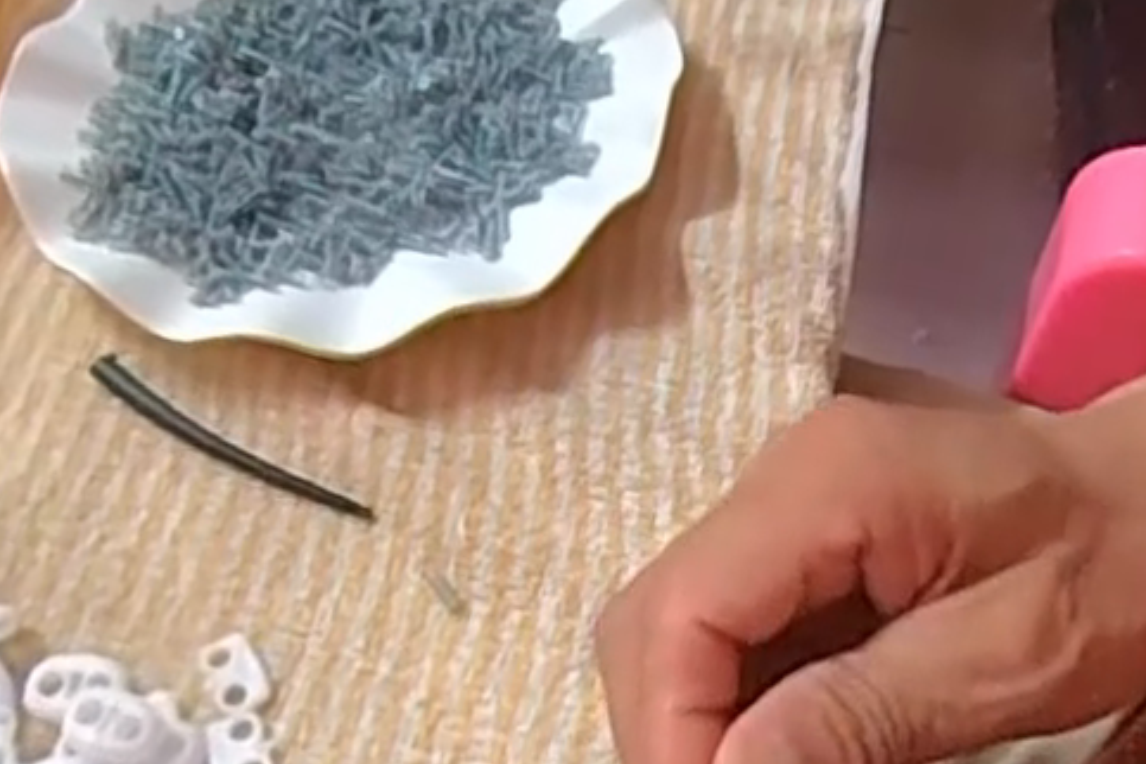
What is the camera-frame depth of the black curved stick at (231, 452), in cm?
38.1
